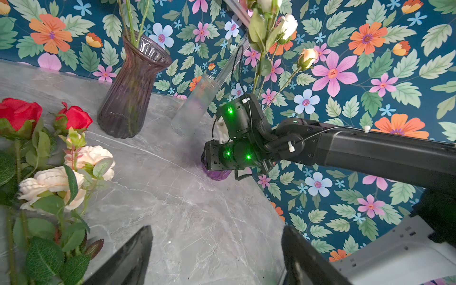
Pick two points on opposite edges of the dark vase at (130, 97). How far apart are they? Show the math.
True size ≈ 22.7 cm
Edge pixels: (117, 137), (150, 39)
Size in pixels = √((150 − 117)² + (137 − 39)²) = 103 px
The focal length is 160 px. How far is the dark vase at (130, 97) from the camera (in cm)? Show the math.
Distance from the camera = focal length × true size ÷ size in pixels = 160 × 22.7 ÷ 103 = 35.3 cm
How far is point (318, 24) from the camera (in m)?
0.576
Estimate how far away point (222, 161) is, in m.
0.357
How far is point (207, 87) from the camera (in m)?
0.495
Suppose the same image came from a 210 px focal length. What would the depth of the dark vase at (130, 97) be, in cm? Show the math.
Distance from the camera = focal length × true size ÷ size in pixels = 210 × 22.7 ÷ 103 = 46.3 cm
